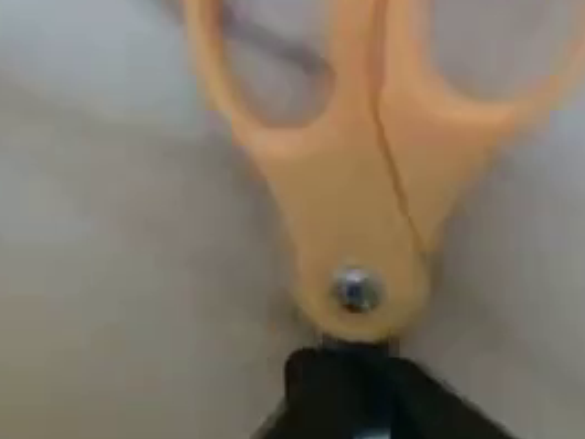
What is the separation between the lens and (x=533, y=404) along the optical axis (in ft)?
0.359

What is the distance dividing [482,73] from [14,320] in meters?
0.082

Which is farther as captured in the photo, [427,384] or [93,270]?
[93,270]

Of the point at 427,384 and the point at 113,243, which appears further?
the point at 113,243

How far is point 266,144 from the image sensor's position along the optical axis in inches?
4.00

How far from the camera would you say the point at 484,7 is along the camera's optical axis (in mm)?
101

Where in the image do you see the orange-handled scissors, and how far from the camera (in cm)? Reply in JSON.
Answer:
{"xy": [380, 65], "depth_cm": 9.6}

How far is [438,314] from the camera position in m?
0.109

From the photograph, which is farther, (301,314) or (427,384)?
(301,314)

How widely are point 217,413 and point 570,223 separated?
0.204 ft

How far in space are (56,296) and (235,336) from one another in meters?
0.029

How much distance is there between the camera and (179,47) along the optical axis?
10.8 cm

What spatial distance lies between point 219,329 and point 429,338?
0.108ft

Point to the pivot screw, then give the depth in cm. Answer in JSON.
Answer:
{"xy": [352, 290], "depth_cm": 10.1}

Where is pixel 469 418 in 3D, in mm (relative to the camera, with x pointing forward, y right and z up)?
(80, 20, -23)

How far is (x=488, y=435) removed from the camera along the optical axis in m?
0.075

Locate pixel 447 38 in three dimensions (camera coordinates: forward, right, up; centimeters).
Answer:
(10.2, 2.2, 2.5)

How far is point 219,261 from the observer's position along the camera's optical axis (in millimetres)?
111

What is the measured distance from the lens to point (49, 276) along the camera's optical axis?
0.114 meters
